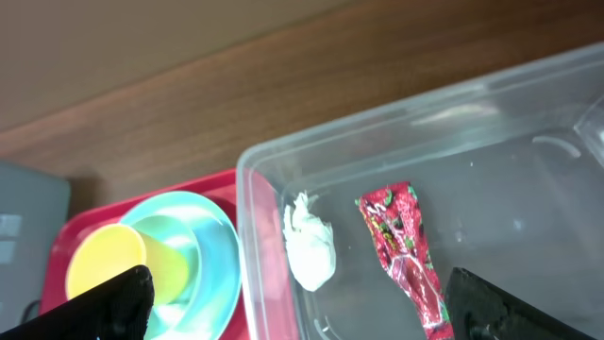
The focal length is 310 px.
sideways offset of the white tissue from fingertips: 0.9 centimetres right.
end effector to the white tissue axial: 15.0 centimetres.
the red wrapper lateral side: Right.
